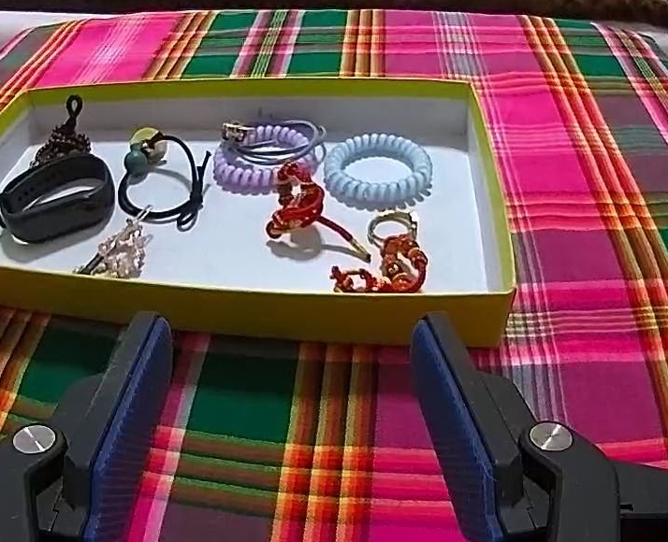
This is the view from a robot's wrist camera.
Question: Find the distance between pixel column 207, row 84 and the camera.
Answer: 31.1 cm

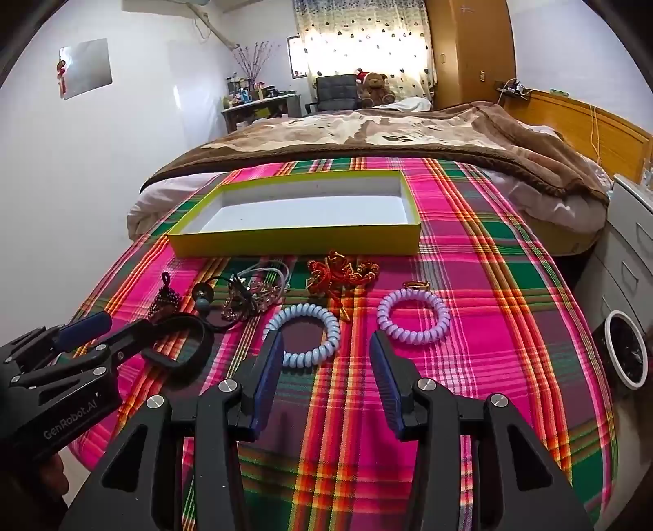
Question: Find the distance between pixel column 310, row 108 and the camera.
Answer: 218.4 cm

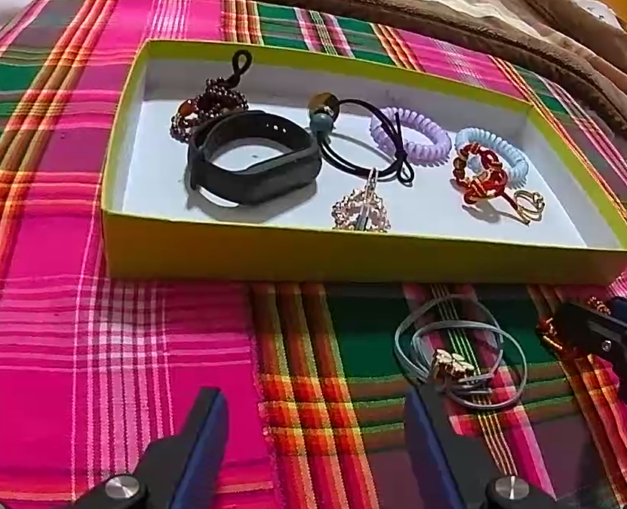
Question: Find the distance between pixel column 478, row 98 and the camera.
Answer: 30.7 cm

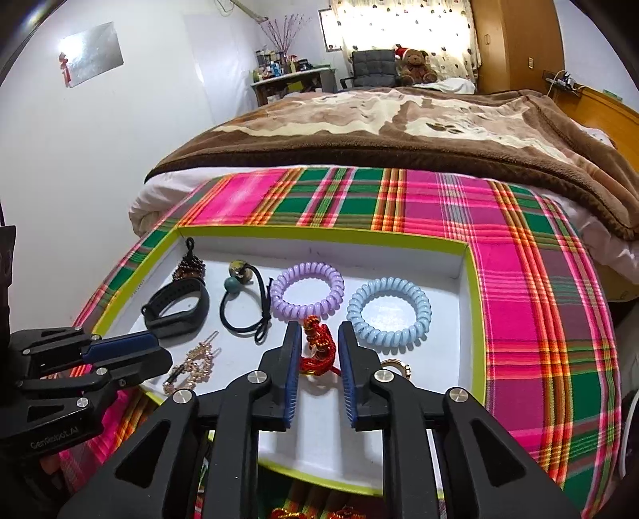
Question: Find the distance between pixel column 444, row 412 and the camera.
Answer: 6.1 cm

